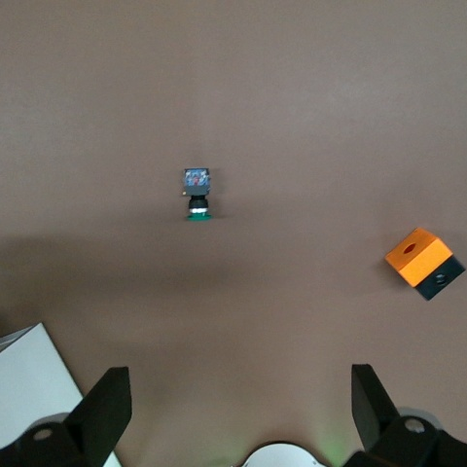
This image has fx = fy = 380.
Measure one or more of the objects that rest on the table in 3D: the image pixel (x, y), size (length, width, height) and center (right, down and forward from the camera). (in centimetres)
orange and black block: [422, 259]; [7.2, 7.2, 7.7]; [28.0, 4.0, 54.2] cm

